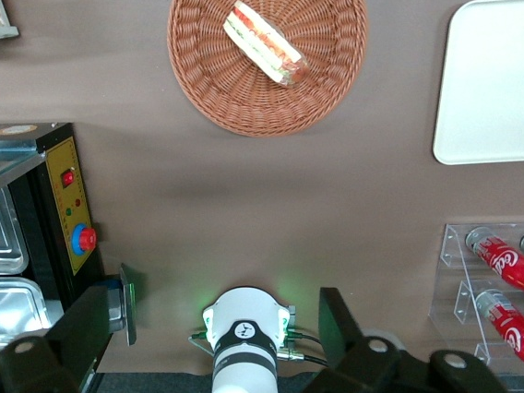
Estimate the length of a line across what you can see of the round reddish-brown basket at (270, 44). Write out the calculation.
Real size ≈ 28.8 cm
Endpoints: (168, 44), (364, 44)
Size in pixels = 364 − 168 = 196 px
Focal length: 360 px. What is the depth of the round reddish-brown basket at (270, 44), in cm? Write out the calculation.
Depth = focal length × real size / size in pixels = 360 × 28.8 / 196 = 52.9 cm
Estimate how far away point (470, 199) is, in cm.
67.2
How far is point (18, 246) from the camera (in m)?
0.596
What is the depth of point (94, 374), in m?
0.848
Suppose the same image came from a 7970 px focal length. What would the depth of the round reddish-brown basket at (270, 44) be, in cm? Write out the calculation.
Depth = focal length × real size / size in pixels = 7970 × 28.8 / 196 = 1171.1 cm
